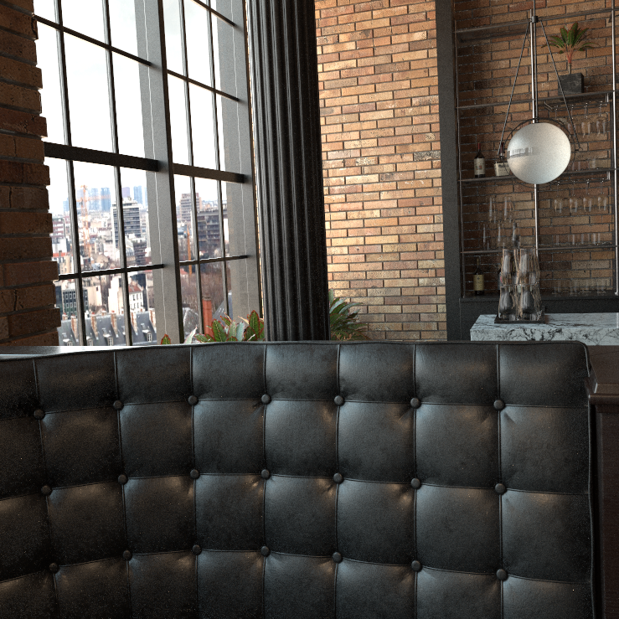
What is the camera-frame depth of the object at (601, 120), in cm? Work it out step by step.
Edge pixels: (602, 102), (602, 137)
True size parallel to the image plane ≈ 26.1 cm
Size in the image = 137 - 102 = 35 px
Focal length ≈ 740 px
Distance = focal length × true size / size in the image = 740 × 26.1 / 35 = 551.8 cm
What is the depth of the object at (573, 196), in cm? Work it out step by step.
Edge pixels: (573, 182), (573, 215)
True size parallel to the image plane ≈ 24.7 cm
Size in the image = 215 - 182 = 33 px
Distance = focal length × true size / size in the image = 740 × 24.7 / 33 = 553.9 cm
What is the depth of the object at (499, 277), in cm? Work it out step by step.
Edge pixels: (500, 258), (500, 289)
True size parallel to the image plane ≈ 24.9 cm
Size in the image = 289 - 258 = 31 px
Distance = focal length × true size / size in the image = 740 × 24.9 / 31 = 594.4 cm
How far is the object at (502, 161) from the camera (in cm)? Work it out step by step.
Edge pixels: (500, 141), (508, 176)
True size parallel to the image plane ≈ 28.3 cm
Size in the image = √((508 - 500)² + (176 - 141)²) = 36 px
Distance = focal length × true size / size in the image = 740 × 28.3 / 36 = 581.7 cm
